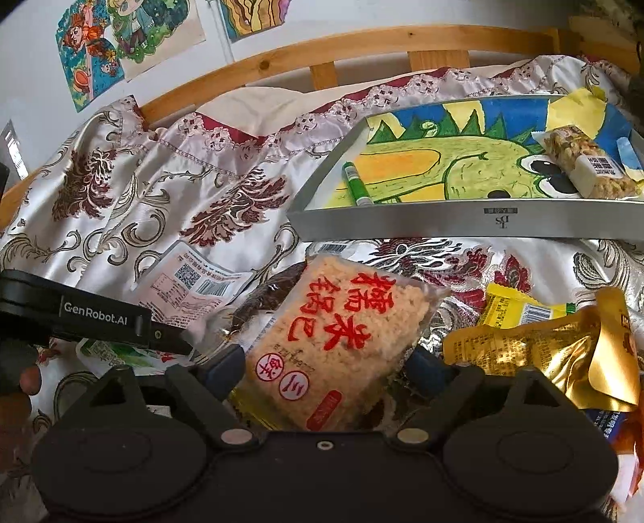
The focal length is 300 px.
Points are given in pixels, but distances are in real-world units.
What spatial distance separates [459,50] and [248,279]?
0.551 meters

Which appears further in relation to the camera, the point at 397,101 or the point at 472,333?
the point at 397,101

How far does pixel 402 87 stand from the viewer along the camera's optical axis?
1.300 ft

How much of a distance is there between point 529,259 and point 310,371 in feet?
0.498

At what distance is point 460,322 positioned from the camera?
0.148 m

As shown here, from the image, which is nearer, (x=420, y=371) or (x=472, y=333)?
(x=420, y=371)

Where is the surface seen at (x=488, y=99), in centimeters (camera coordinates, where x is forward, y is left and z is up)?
(30.6, -21.6, 23.7)

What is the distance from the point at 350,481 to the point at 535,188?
10.43 inches

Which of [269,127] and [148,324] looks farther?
[269,127]

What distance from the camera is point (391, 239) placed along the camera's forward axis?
23.6 cm

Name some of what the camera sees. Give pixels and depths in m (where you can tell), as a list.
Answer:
- silver tray (442, 223): 0.203 m
- green marker (356, 185): 0.294 m
- wooden headboard (362, 44): 0.431 m
- nut bar (583, 165)
- yellow packet (519, 309): 0.138 m
- clear-wrapped rice cracker block (338, 342)

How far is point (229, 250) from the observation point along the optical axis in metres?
0.286

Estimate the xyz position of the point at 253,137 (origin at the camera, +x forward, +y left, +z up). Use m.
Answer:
(0.443, 0.119, 0.229)

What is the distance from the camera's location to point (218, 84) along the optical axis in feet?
1.645

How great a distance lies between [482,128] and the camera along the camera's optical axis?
1.016 feet

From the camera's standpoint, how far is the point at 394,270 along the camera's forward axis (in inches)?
7.77

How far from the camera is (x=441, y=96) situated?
0.377m

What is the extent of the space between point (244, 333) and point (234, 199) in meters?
0.221
